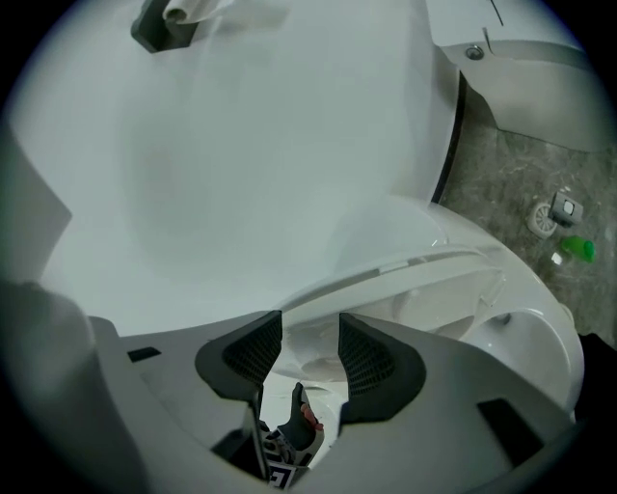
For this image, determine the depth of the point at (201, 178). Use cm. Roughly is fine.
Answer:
Around 27 centimetres
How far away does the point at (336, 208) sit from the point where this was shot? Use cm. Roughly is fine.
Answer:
Around 43 centimetres
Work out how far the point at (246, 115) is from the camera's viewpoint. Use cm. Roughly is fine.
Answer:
Around 23 centimetres
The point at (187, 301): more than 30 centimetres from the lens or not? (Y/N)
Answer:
Y
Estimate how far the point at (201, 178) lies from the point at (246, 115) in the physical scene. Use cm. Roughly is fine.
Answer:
Around 17 centimetres
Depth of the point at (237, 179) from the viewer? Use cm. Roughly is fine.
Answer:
Around 30 centimetres
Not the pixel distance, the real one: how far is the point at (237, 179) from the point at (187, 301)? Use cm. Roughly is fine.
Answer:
Around 47 centimetres
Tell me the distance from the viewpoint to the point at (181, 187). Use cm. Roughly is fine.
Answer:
Around 26 centimetres
